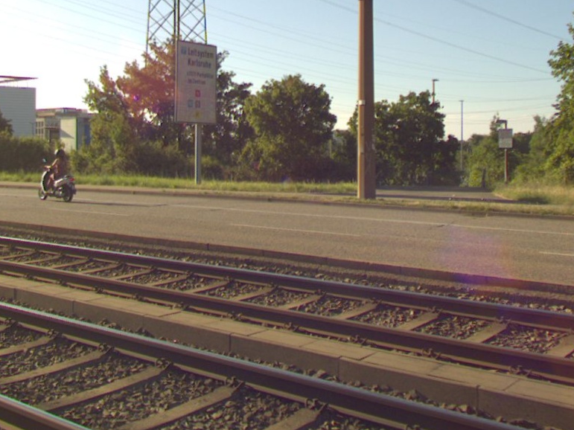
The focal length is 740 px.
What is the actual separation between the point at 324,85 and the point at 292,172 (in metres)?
4.50

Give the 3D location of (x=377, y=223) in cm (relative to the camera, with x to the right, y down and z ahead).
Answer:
(182, 15, 1578)

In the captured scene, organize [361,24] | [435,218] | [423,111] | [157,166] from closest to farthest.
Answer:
[435,218]
[361,24]
[157,166]
[423,111]

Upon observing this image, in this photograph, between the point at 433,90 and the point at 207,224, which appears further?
the point at 433,90

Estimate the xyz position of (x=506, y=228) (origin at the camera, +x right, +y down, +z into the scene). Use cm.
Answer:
(428, 21, 1528)

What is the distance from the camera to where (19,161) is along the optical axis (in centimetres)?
4238

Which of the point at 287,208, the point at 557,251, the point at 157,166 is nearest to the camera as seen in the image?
the point at 557,251

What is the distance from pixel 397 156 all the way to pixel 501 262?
42530 millimetres

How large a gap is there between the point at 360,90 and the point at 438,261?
11948mm

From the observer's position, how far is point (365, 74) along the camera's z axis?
21347 mm

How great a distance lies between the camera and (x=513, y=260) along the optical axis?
10.4 m

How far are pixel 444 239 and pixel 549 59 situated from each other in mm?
26445

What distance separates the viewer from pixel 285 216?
17.5 metres

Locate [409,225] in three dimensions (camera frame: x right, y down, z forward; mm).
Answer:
(2462, 170, 15623)

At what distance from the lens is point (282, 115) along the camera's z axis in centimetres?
3511

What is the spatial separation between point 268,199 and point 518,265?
13.4 metres

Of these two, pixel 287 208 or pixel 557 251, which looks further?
pixel 287 208

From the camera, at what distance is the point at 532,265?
9907 millimetres

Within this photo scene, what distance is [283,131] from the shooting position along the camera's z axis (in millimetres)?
36537

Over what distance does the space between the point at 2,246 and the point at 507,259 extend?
7794 millimetres

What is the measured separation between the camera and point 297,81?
3649 cm

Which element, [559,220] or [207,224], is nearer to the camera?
[207,224]

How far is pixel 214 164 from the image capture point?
3825 cm
